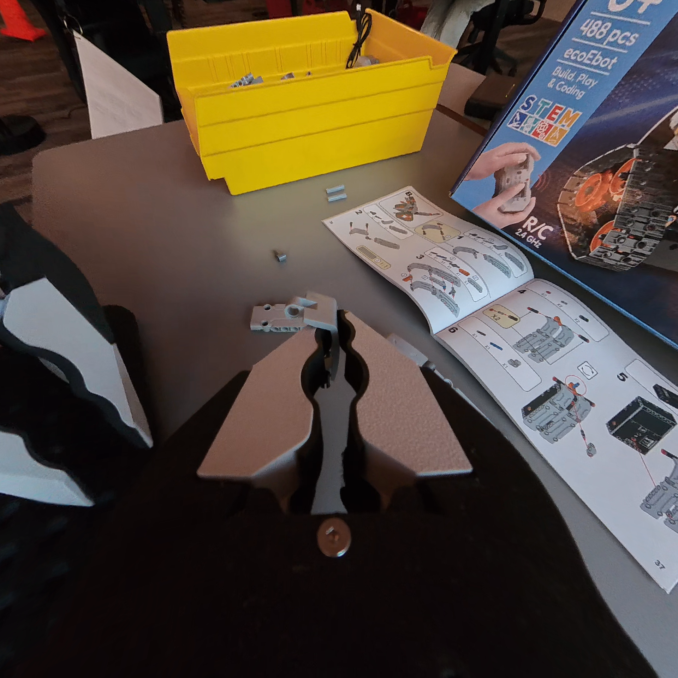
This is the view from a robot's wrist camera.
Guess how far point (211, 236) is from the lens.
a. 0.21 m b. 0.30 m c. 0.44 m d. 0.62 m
b.
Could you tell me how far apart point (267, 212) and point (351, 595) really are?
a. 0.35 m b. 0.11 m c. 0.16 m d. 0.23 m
a.
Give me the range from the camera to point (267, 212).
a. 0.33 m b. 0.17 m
a.
